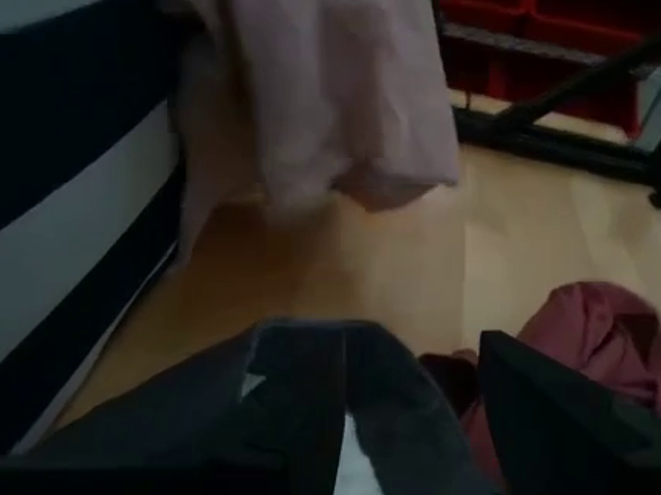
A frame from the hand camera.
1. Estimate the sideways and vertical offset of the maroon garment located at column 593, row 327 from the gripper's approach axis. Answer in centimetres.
right: 13.8 cm / down: 9.4 cm
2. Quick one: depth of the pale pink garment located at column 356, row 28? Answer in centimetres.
27.0 cm
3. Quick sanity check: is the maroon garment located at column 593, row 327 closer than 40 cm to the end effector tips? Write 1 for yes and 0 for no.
1
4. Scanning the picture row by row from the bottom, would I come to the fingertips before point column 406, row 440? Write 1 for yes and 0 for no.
0
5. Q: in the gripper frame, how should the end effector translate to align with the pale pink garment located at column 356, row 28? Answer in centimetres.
left: 1.8 cm / up: 8.5 cm
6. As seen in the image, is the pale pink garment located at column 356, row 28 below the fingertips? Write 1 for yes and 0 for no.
0
